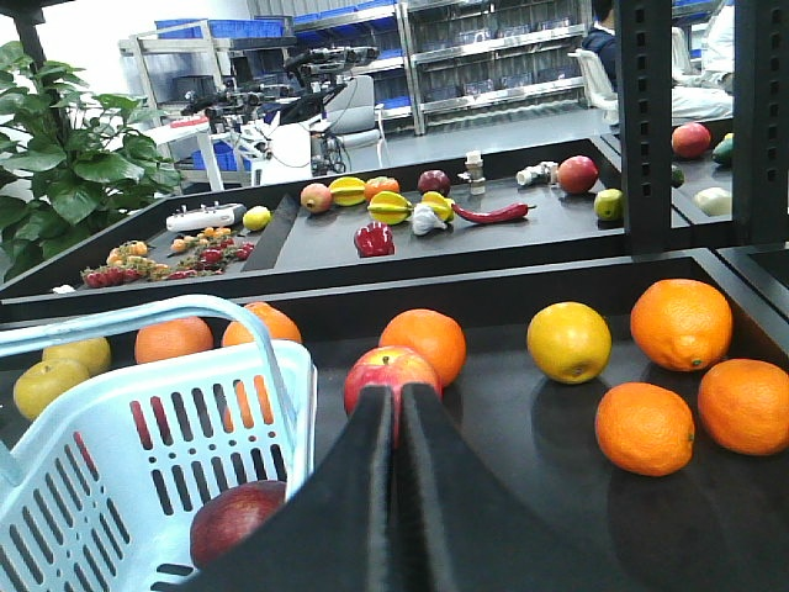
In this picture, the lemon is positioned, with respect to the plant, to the right.
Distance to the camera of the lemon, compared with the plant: closer.
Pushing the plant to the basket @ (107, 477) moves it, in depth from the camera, closer
